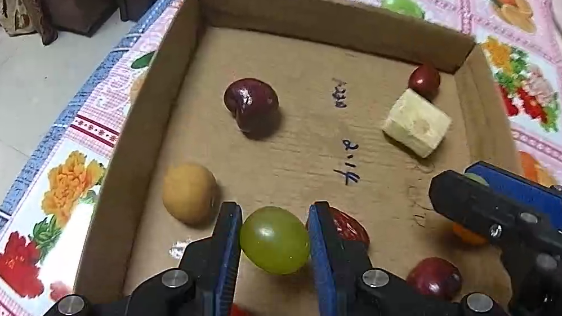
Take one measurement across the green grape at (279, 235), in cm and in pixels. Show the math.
Actual span ≈ 2.5 cm
Opposite edges: (258, 268), (294, 214)
Span in the image = sqrt((294 - 258)^2 + (268 - 214)^2) = 65 px
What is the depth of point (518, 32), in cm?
28.5
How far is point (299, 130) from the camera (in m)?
0.198
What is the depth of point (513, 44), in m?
0.274
